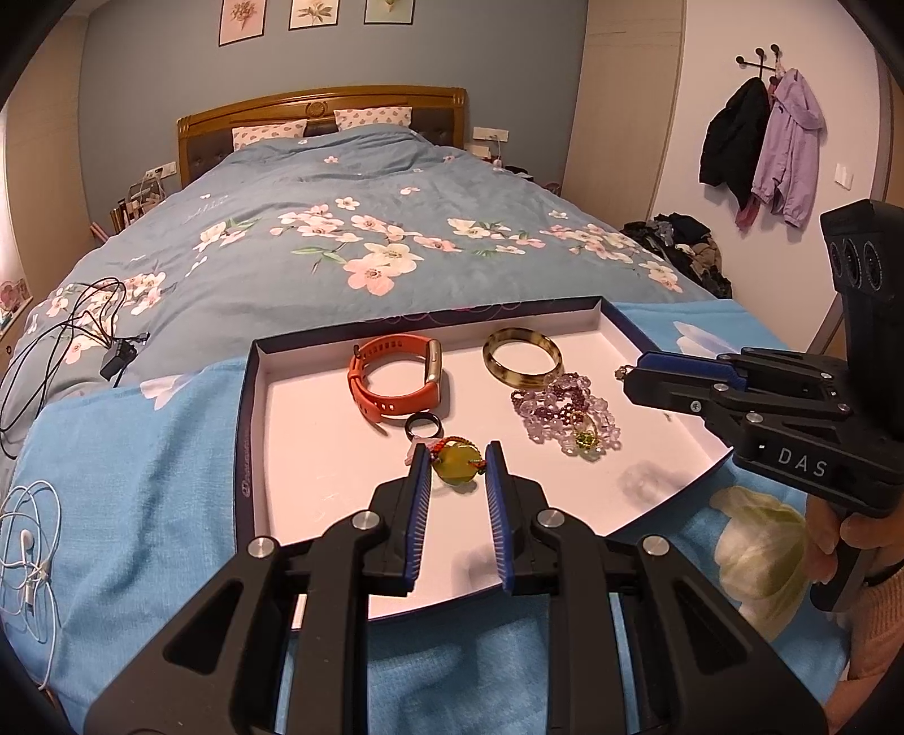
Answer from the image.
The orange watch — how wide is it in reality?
Maybe 5.9 cm.
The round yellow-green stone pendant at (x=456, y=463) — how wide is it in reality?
Maybe 1.6 cm.
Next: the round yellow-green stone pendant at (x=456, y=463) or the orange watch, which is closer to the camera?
It looks like the round yellow-green stone pendant is nearer.
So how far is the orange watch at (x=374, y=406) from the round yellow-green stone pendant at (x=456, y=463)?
roughly 9.1 cm
